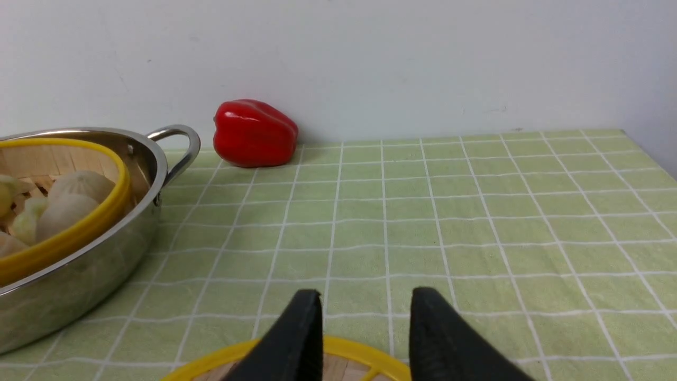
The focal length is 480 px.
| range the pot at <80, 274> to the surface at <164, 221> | 15 cm |
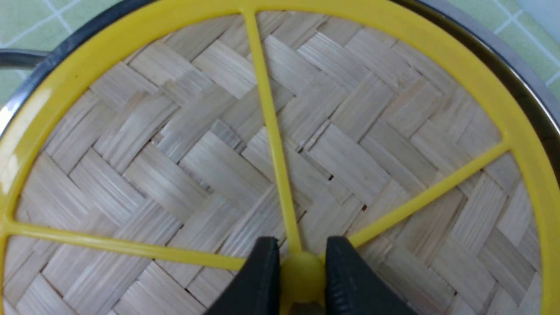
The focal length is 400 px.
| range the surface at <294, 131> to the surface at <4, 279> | 10 cm |
